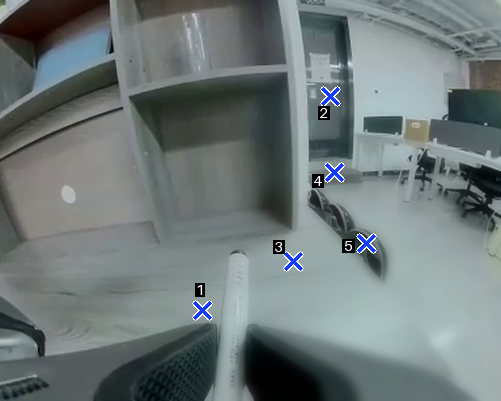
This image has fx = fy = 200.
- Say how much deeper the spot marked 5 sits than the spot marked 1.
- 66.8 cm
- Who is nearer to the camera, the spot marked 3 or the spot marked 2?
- the spot marked 3
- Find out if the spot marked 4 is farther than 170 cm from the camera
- yes
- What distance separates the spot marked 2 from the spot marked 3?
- 331.6 cm
